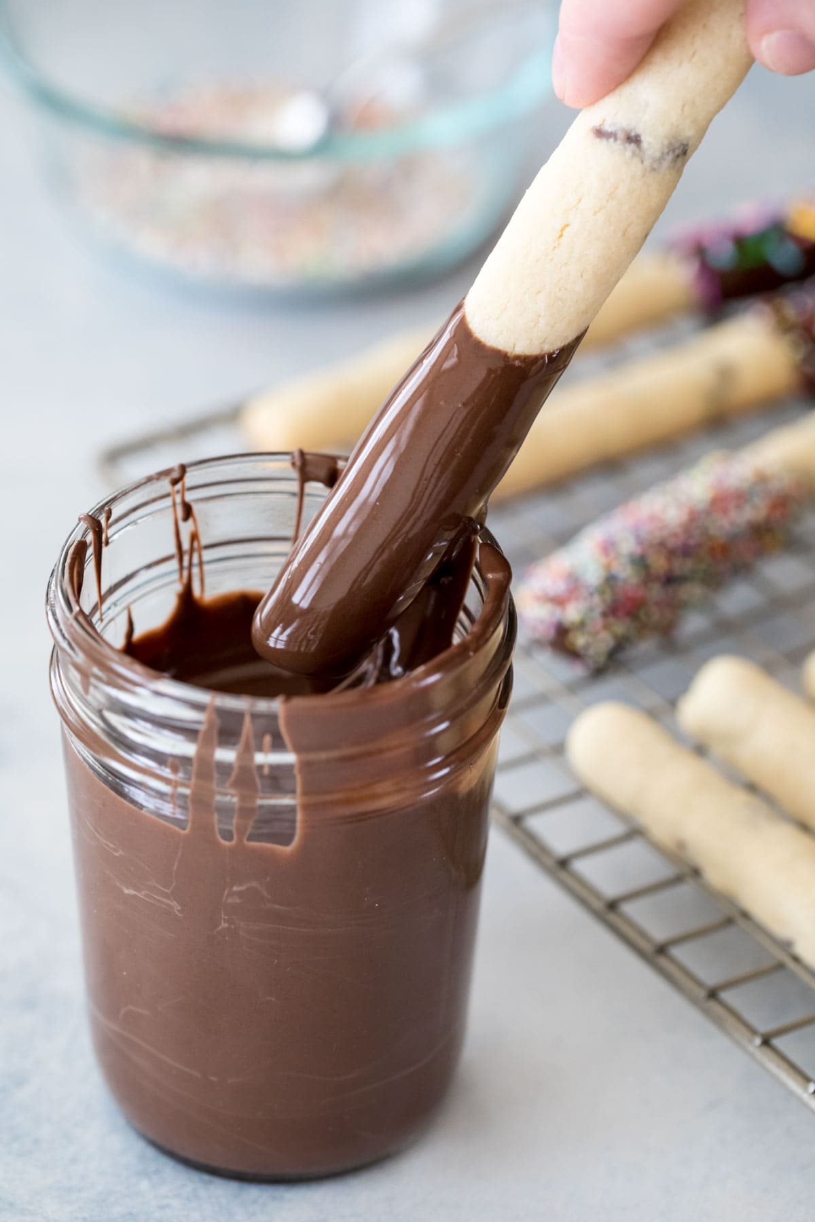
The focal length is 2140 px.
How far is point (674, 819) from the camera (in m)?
0.393
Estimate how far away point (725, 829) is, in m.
0.389
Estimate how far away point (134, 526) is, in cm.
34.9
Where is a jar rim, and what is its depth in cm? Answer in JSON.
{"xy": [177, 690], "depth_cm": 31.3}
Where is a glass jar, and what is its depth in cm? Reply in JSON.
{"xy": [278, 880], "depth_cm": 32.4}
